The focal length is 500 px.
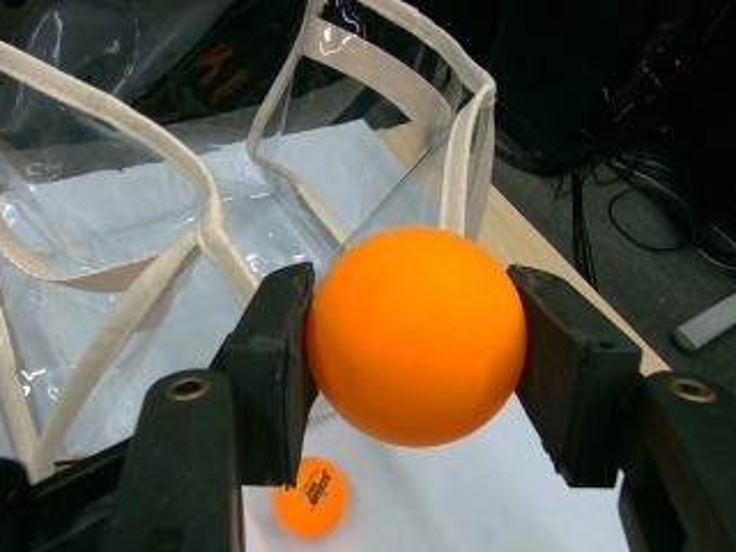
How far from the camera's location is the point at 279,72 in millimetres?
372

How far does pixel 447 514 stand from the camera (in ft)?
0.981

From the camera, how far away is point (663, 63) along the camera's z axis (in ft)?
5.175

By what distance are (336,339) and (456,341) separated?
0.063 feet

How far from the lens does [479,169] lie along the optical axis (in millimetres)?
238

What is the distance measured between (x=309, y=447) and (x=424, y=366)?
0.833 ft

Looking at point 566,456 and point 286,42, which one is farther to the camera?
point 286,42

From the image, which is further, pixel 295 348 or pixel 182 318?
pixel 182 318

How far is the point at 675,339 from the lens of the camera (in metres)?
1.260

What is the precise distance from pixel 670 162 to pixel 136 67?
1882 millimetres

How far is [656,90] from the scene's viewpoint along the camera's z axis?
64.45 inches

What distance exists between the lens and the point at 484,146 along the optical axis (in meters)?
0.231

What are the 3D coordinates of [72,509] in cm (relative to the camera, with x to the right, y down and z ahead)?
(-3.7, 2.9, 6.2)

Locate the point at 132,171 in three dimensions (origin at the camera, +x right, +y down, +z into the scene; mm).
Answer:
(-196, -87, 414)

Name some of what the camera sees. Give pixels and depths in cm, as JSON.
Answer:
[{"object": "round orange ping-pong ball", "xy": [415, 336], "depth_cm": 7.8}]

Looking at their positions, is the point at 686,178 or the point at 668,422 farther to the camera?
the point at 686,178

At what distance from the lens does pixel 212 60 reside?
32.1cm

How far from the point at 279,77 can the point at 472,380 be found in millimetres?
326
